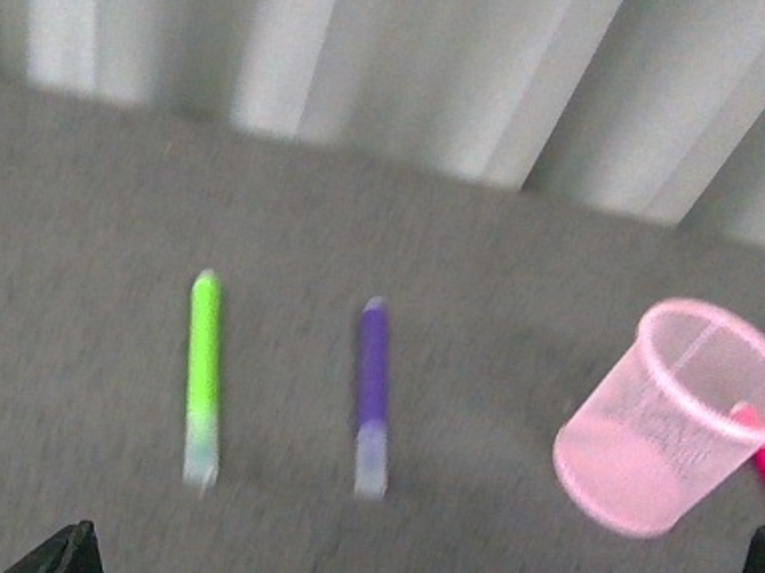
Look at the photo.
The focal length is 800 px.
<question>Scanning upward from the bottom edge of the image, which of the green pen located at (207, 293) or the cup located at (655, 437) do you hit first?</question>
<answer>the cup</answer>
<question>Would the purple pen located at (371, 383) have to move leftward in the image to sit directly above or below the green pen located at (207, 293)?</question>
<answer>yes</answer>
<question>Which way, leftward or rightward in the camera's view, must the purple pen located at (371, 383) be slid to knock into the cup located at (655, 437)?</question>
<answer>rightward</answer>
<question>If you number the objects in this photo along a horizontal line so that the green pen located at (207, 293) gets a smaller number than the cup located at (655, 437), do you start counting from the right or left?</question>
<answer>left</answer>
